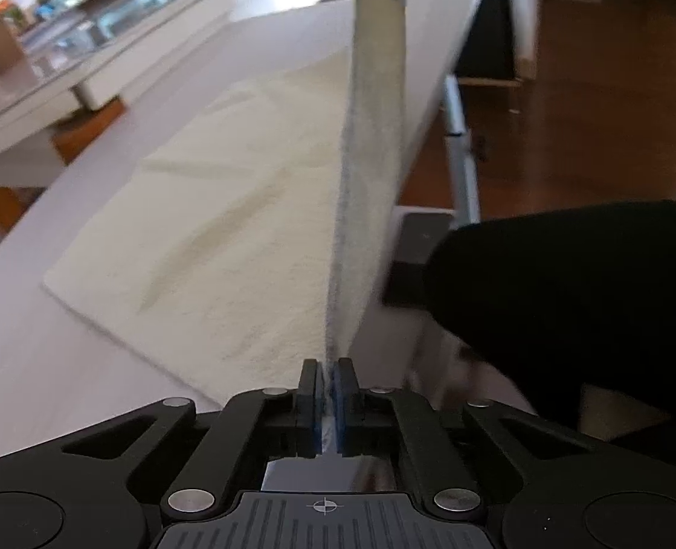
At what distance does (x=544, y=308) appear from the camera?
367 millimetres

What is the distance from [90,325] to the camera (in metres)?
0.244

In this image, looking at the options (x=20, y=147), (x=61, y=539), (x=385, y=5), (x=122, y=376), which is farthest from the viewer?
(x=20, y=147)

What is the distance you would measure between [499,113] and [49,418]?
4.890 ft

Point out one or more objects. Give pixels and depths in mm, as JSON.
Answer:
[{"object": "pale table", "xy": [21, 345], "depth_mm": 252}]

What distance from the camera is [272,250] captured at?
0.786 ft

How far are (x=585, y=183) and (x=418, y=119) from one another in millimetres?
1034

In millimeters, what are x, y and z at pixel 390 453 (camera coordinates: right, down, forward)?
(12, 41, 99)

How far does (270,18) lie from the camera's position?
1.878 ft

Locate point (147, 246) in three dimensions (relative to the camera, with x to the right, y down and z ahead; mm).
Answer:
(-125, -18, 277)

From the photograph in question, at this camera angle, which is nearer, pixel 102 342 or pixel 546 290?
pixel 102 342

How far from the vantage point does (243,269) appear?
23.7cm

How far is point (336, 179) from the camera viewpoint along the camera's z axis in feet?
0.874

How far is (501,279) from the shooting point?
39.8 cm

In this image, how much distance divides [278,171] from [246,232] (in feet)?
0.187

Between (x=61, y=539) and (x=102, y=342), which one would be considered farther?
(x=102, y=342)

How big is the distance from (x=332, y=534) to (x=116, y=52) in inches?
22.27

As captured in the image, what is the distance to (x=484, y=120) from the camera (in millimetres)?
1365
